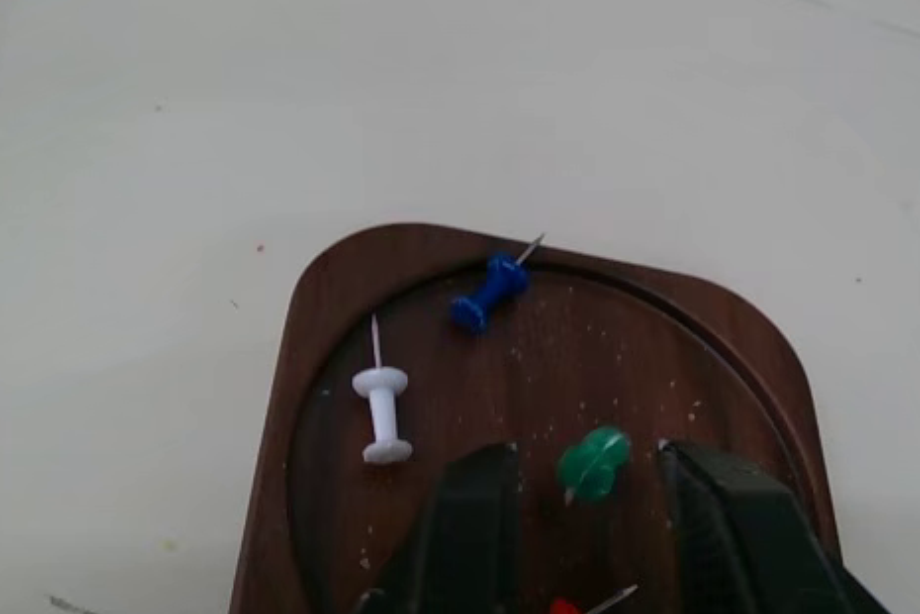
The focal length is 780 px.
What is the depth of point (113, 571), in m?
0.109
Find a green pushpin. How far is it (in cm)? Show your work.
Position in the image: (590, 462)
Edge pixels: (564, 494), (624, 434)
Size in the image = √((624 − 564)² + (494 − 434)²) = 85 px
Physical size ≈ 1.4 cm
Distance = focal length × physical size / size in the image = 780 × 1.4 / 85 = 12.8 cm
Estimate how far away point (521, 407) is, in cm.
13.4
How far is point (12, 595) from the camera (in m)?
0.104
